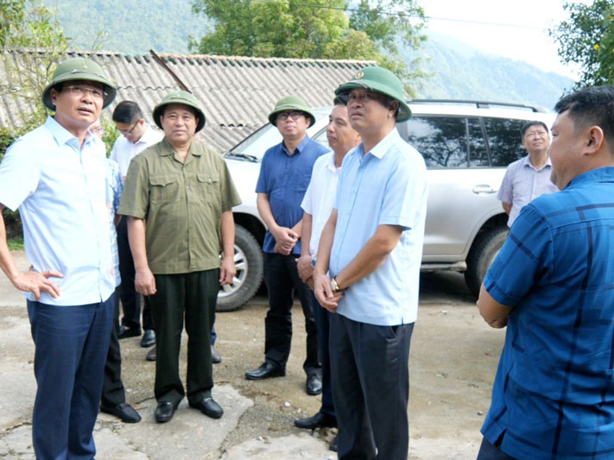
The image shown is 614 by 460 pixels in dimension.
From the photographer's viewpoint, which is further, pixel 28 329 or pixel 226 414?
pixel 28 329

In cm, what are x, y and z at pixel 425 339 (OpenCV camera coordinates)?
(108, 100, 592)

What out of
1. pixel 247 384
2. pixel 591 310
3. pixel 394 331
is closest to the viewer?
pixel 591 310

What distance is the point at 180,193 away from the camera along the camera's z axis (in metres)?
3.99

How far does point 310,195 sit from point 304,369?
1431 mm

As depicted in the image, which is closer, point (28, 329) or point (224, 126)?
point (28, 329)

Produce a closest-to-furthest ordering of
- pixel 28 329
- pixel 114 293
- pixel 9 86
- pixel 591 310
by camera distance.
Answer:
pixel 591 310, pixel 114 293, pixel 28 329, pixel 9 86

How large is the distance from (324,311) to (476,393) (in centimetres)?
145

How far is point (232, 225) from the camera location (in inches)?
171

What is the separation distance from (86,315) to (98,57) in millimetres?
12852

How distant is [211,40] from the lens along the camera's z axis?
2980 centimetres

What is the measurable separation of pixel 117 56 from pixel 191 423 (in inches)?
504

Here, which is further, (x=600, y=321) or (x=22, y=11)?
(x=22, y=11)

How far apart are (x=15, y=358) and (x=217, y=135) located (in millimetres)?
8048

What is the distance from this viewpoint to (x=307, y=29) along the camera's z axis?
25.8m

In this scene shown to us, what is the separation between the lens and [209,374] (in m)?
4.22

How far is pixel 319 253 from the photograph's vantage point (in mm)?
3290

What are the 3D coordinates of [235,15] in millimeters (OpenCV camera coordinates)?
(-3277, -9828, 29668)

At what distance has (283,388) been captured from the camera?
184 inches

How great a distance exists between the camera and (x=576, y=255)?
1.85m

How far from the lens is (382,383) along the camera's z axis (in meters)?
2.90

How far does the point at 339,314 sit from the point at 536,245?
1364 mm

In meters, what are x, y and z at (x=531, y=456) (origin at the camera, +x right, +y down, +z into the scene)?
(0.68, 0.69, 1.97)
